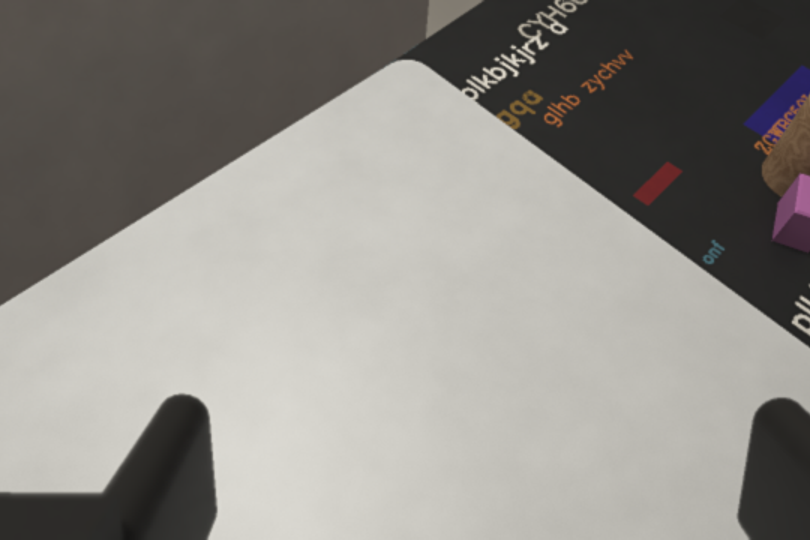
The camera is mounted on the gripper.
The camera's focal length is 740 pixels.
Laterally, the block lies away from the gripper tips by 21.4 centimeters right.
Laterally, the spot at pixel (284, 296) lies away from the gripper tips by 7.6 centimeters left.
Laterally, the spot at pixel (318, 347) lies away from the gripper tips by 5.5 centimeters left.
